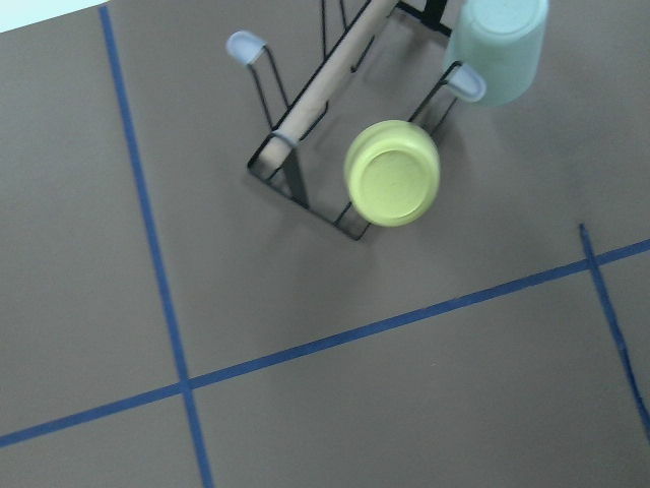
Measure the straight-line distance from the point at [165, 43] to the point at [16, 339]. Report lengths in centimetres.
32.7

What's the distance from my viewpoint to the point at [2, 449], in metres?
0.435

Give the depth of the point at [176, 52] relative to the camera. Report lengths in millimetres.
485

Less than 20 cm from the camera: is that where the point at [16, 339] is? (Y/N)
N

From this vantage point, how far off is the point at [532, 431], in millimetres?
435

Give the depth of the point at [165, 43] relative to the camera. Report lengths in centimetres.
48.7

